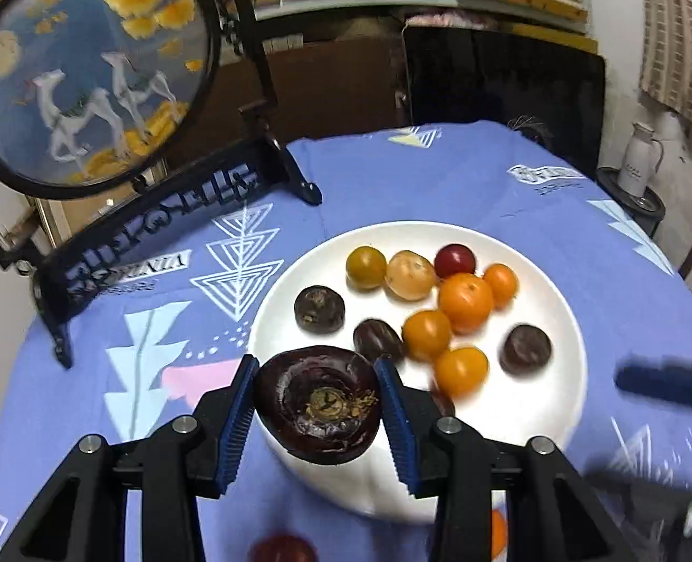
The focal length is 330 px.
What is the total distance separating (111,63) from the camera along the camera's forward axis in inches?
8.25

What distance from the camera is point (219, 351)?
0.26 metres

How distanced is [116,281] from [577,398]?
1.628 ft

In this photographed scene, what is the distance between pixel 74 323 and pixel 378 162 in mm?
488

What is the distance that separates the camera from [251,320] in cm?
28.6

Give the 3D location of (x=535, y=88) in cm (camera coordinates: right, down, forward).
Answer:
(73.2, -71.5, 90.7)

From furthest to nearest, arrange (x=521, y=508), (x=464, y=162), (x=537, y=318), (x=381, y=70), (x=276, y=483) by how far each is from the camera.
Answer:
1. (x=381, y=70)
2. (x=464, y=162)
3. (x=537, y=318)
4. (x=276, y=483)
5. (x=521, y=508)

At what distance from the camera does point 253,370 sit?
0.11 metres

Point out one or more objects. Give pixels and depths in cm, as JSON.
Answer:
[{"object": "blue patterned counter", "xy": [73, 385], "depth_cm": 24.0}, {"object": "dark purple-brown round fruit", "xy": [319, 404], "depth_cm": 10.0}, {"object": "round white plate", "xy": [563, 306], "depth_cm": 22.4}]

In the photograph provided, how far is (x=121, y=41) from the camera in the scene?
0.20 m

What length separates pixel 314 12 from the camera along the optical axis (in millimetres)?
806

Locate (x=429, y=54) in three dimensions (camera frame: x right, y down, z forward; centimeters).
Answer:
(28.4, -72.1, 82.9)

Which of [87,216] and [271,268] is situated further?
[87,216]

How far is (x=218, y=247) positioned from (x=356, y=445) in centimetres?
32.8

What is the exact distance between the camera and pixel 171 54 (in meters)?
0.25

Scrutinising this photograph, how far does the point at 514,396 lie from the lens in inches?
8.10

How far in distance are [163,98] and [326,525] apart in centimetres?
41.9
